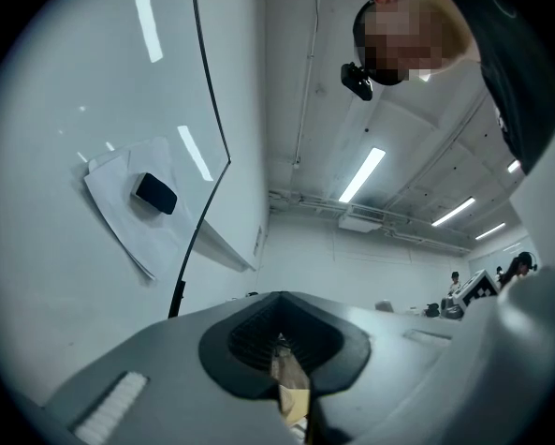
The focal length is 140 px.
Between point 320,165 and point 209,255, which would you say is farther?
point 320,165

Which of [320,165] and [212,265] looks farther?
[320,165]

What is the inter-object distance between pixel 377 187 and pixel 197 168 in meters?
3.492

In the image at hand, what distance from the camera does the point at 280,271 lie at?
10.327ft

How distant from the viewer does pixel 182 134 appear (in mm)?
322

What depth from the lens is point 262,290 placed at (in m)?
2.947

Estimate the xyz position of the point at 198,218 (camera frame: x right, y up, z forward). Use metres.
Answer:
(-0.294, 0.015, 0.492)

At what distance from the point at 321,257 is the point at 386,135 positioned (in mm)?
2864

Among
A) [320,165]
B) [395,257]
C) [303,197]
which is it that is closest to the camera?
[320,165]

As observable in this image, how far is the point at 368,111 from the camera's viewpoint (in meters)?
1.456

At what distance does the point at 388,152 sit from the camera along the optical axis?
1988mm

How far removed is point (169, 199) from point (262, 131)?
5.946 feet

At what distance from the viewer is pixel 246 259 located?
6.549 feet

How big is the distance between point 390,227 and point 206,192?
419.2cm

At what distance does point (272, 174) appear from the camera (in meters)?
2.677

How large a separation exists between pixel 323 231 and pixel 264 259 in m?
1.685

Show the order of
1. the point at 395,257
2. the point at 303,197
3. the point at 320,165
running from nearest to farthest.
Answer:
the point at 320,165, the point at 303,197, the point at 395,257

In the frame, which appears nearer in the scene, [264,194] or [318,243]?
[264,194]

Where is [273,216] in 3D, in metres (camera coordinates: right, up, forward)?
(-0.101, 0.151, 3.756)

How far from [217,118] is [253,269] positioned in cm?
266.6

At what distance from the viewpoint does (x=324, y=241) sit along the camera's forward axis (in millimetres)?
3484

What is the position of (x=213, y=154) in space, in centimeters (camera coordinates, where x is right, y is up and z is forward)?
(-25.6, 27.4, 51.3)

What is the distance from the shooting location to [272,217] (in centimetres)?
374.7
